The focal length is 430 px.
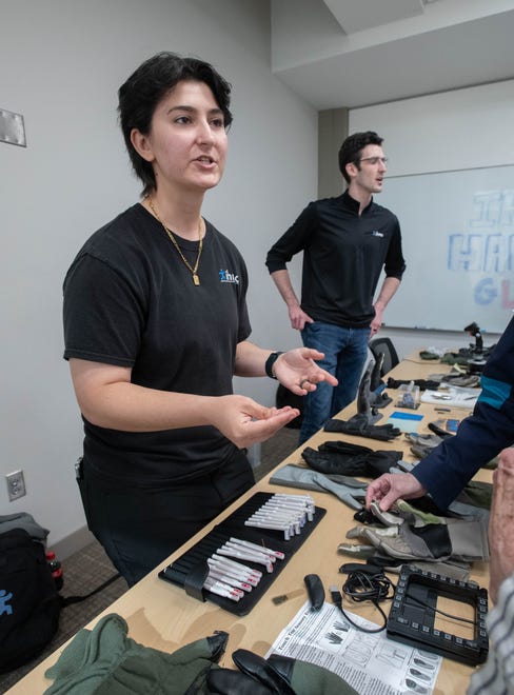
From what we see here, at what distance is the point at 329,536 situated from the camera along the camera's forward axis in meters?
0.98

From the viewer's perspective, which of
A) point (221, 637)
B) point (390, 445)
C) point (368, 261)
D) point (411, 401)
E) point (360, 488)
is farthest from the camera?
point (368, 261)

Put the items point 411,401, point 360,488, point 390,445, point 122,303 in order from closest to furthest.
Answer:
point 122,303 < point 360,488 < point 390,445 < point 411,401

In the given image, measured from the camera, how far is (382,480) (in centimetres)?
106

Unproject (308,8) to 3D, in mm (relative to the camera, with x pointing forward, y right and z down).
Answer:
(3197, 379, -2510)

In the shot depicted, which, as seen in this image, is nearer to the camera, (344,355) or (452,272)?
(344,355)

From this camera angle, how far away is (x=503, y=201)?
11.9 feet

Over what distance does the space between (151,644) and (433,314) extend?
3925mm

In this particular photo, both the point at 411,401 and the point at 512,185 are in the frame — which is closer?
the point at 411,401

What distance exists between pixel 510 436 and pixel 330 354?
4.91 feet

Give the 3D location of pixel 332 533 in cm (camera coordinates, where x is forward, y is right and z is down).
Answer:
(99, 17, 43)

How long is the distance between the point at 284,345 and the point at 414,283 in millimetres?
1389

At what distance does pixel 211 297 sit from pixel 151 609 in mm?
656

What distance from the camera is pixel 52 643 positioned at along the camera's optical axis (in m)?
1.63

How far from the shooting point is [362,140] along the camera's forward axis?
2.44 meters

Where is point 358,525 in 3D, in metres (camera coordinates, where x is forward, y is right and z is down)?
(1.01, 0.24, 0.42)

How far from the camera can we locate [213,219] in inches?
114

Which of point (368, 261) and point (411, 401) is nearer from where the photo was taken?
point (411, 401)

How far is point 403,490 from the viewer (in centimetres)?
101

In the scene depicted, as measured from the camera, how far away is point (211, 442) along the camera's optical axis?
1.07 metres

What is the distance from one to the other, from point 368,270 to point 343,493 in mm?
1663

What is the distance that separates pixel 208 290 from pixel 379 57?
3055mm

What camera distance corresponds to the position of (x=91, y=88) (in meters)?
2.04
